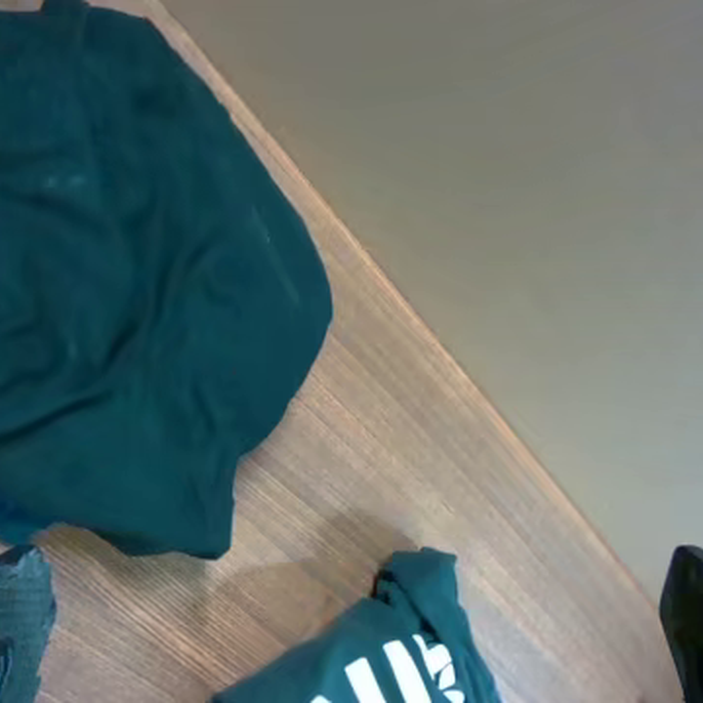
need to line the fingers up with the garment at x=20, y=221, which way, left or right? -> left
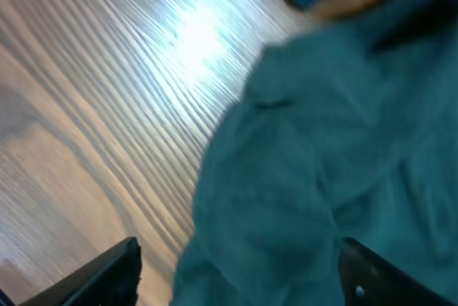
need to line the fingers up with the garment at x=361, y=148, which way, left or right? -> right
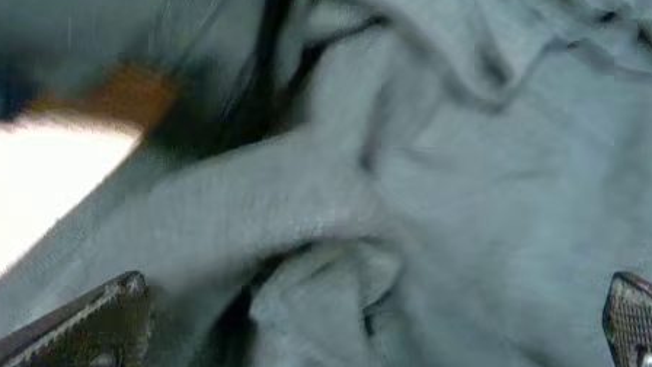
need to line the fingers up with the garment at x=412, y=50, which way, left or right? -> right
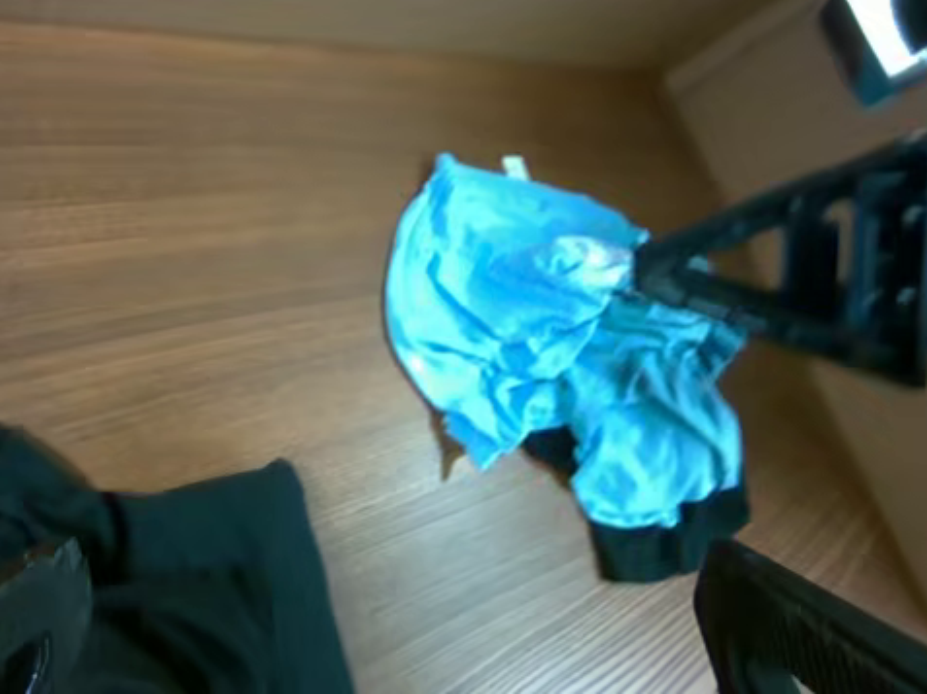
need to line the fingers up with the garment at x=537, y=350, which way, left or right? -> right
